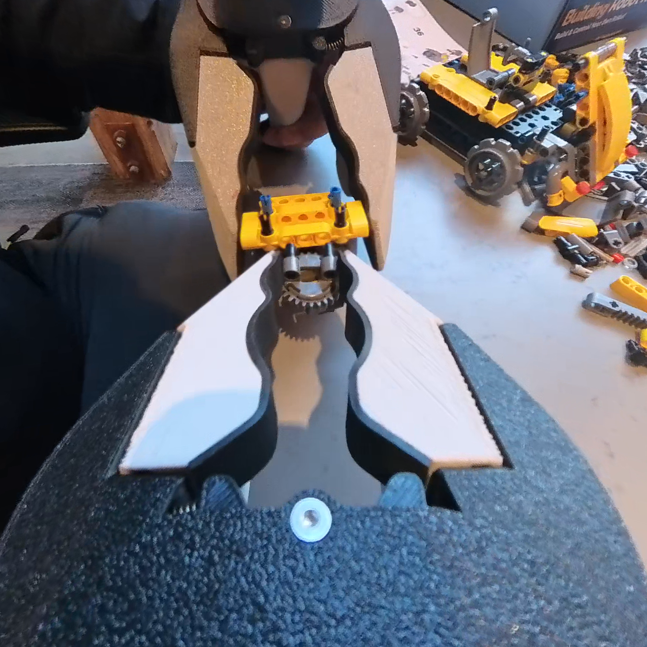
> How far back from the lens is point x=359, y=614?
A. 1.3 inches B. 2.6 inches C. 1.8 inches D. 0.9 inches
C
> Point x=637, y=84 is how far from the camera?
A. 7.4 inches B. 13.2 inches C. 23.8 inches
B
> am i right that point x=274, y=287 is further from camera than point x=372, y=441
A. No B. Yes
B
